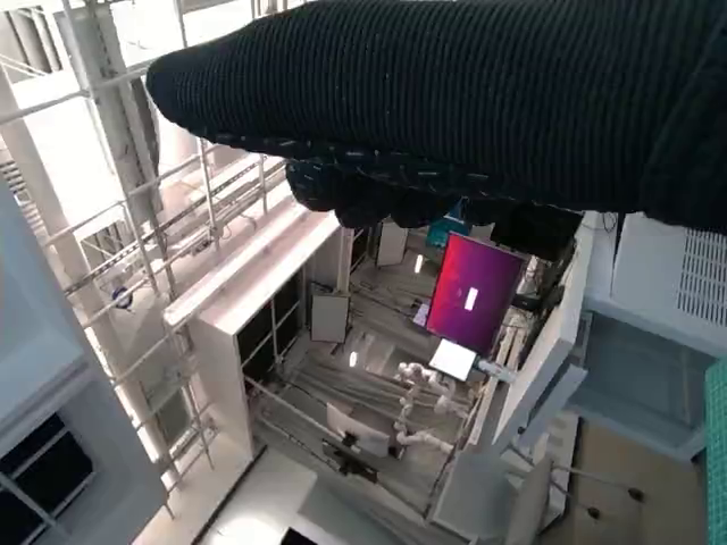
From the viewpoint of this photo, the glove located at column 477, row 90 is 6.0 centimetres away.
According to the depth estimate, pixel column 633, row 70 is 5.2 centimetres from the camera.
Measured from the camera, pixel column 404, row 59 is 6.2 centimetres away.
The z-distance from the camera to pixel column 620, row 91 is 5.3 centimetres.
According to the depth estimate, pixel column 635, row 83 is 5.2 centimetres from the camera.
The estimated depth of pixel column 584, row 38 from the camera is 5.4 centimetres.
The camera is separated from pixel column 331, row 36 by 6.6 centimetres.
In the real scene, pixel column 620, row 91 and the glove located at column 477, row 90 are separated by 1.7 centimetres, point to point.
